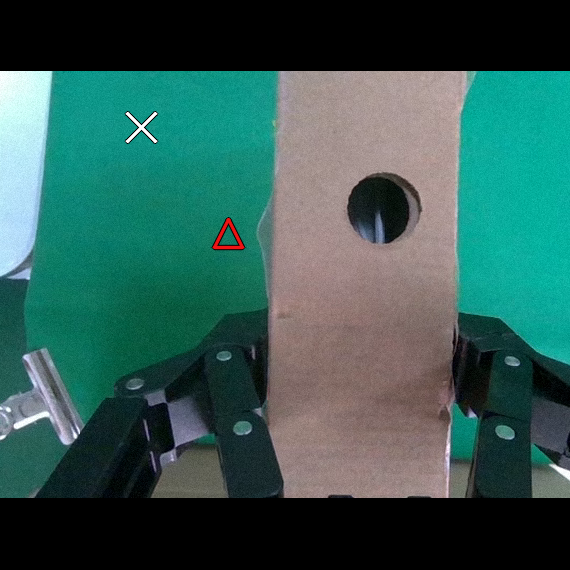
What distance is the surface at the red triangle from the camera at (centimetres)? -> 37.6
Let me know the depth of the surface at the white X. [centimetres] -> 38.4
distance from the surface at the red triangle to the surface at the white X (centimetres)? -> 11.0
